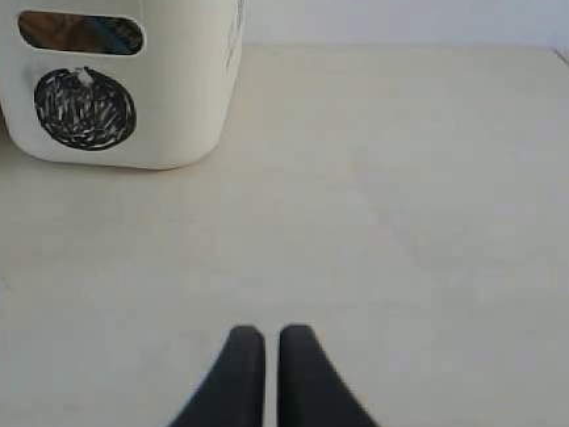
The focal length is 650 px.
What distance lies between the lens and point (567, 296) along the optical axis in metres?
0.395

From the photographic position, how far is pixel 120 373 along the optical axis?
33.0 centimetres

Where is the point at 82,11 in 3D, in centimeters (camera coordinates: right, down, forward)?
(-12.1, -12.1, 38.6)

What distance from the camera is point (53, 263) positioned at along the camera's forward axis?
39.1 cm

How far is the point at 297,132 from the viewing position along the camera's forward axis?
1.746ft

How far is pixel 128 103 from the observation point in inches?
16.91

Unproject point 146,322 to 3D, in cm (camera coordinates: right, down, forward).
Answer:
(-7.6, 6.0, 35.9)

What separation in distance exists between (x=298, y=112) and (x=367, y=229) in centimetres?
16.6

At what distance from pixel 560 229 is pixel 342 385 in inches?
15.64

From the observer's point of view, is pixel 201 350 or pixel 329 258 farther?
pixel 329 258

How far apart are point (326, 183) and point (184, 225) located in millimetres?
112

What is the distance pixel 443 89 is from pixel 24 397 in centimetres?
45.1

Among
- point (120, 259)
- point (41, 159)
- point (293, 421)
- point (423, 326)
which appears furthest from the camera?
point (41, 159)

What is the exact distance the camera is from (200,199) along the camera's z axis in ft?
1.480

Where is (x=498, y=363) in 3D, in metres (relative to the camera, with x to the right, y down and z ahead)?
(0.114, 0.080, 0.350)

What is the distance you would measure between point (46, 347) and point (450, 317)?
0.222 metres

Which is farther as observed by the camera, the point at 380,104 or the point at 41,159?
the point at 380,104

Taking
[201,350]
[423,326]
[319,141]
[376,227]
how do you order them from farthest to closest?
[319,141], [376,227], [423,326], [201,350]

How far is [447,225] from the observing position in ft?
1.456

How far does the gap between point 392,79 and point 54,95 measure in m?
0.326

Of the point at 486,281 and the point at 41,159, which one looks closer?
the point at 486,281

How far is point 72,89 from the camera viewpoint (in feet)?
1.395

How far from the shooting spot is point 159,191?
457 mm
